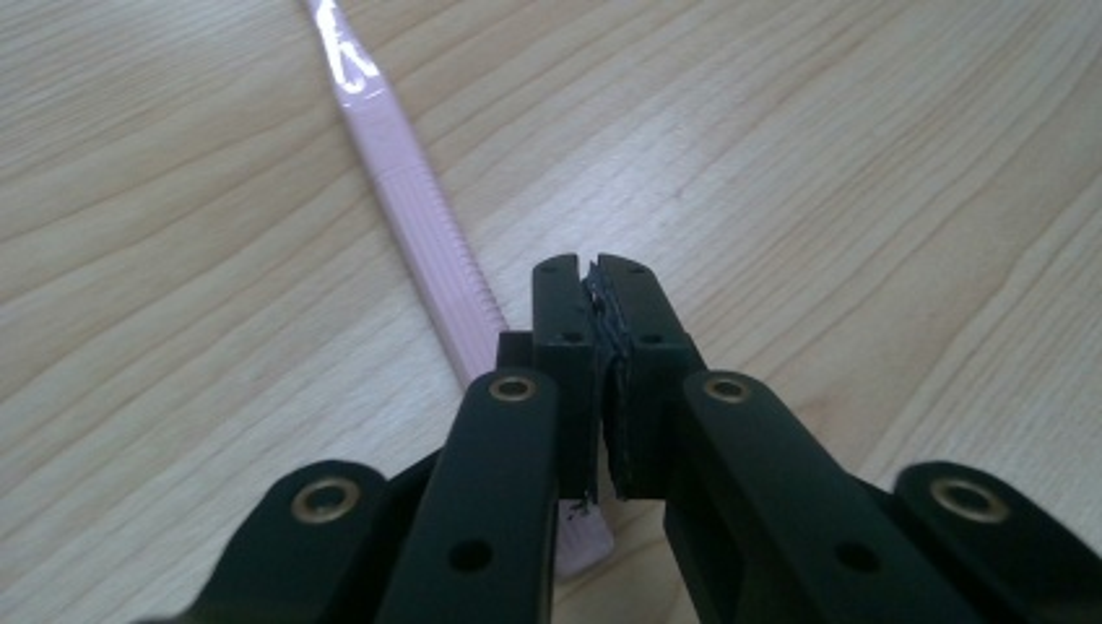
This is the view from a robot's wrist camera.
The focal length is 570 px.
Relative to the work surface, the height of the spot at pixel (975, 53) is 0.0 cm.
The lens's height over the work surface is 11.3 cm.
